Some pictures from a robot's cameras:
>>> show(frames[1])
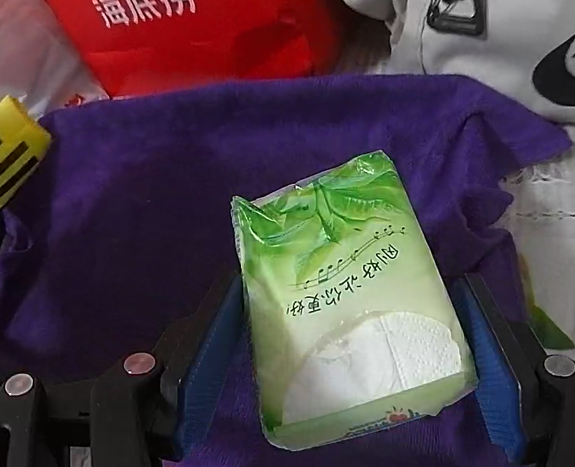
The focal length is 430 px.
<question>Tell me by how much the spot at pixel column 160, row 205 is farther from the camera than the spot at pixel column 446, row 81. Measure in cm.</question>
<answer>5.8cm</answer>
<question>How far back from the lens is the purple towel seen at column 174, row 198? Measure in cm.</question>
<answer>26.8cm</answer>
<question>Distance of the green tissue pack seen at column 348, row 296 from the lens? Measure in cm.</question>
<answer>10.4cm</answer>
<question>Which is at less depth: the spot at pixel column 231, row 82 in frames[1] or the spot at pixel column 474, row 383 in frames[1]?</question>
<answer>the spot at pixel column 474, row 383 in frames[1]</answer>
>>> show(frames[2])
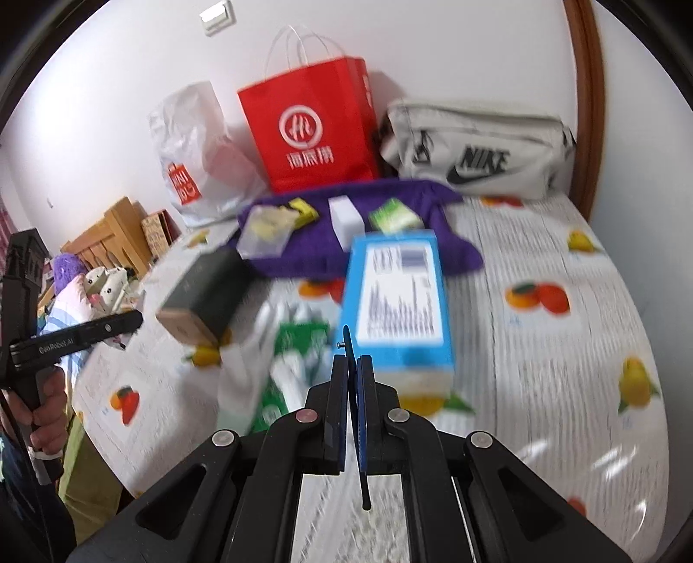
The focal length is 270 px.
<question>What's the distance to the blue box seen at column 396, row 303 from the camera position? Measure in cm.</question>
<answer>21.1cm</answer>
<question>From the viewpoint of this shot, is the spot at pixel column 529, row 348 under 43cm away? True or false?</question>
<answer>true</answer>
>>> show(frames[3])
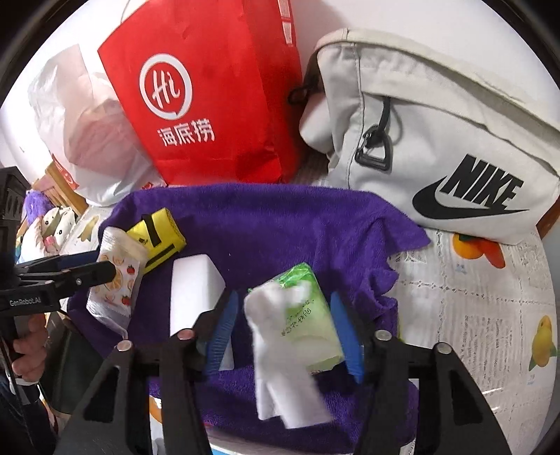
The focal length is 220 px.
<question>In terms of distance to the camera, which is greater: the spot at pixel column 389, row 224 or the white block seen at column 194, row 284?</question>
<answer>the spot at pixel column 389, row 224</answer>
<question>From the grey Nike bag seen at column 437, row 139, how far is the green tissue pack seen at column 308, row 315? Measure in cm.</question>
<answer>16.3cm</answer>
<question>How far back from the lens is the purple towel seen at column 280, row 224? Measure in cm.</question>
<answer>21.6cm</answer>
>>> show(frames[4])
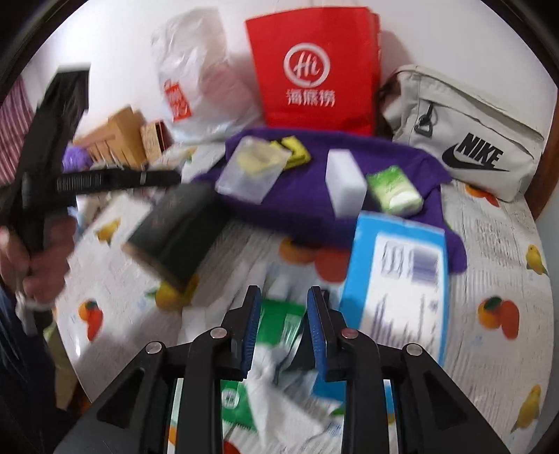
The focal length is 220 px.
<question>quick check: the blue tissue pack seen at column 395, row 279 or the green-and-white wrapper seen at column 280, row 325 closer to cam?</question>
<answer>the blue tissue pack</answer>
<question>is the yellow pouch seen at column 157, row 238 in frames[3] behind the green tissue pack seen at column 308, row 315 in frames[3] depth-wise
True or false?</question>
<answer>true</answer>
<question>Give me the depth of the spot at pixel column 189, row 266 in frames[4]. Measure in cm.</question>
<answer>22.4cm</answer>
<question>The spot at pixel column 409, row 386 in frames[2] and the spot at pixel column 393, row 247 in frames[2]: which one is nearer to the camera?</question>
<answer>the spot at pixel column 409, row 386 in frames[2]</answer>
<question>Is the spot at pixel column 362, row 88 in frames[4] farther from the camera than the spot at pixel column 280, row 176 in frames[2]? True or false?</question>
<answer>false</answer>
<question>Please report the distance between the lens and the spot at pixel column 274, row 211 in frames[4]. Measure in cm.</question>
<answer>23.4cm</answer>
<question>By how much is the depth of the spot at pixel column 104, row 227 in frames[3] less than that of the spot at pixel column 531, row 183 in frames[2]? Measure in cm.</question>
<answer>14.1cm</answer>
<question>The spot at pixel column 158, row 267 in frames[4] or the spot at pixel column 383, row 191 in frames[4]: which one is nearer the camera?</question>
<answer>the spot at pixel column 158, row 267 in frames[4]</answer>
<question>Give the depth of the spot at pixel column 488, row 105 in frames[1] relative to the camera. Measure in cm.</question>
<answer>19.3cm</answer>
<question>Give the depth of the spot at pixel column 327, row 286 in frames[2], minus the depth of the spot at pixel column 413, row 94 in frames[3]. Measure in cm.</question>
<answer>21.3cm</answer>
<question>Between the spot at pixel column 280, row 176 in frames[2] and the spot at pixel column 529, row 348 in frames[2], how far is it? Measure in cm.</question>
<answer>53.0cm</answer>
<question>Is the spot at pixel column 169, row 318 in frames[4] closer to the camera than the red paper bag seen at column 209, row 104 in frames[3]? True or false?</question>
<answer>false</answer>
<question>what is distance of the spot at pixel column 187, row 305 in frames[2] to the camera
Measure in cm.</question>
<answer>26.0cm</answer>
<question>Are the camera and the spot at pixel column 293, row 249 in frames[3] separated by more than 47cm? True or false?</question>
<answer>false</answer>
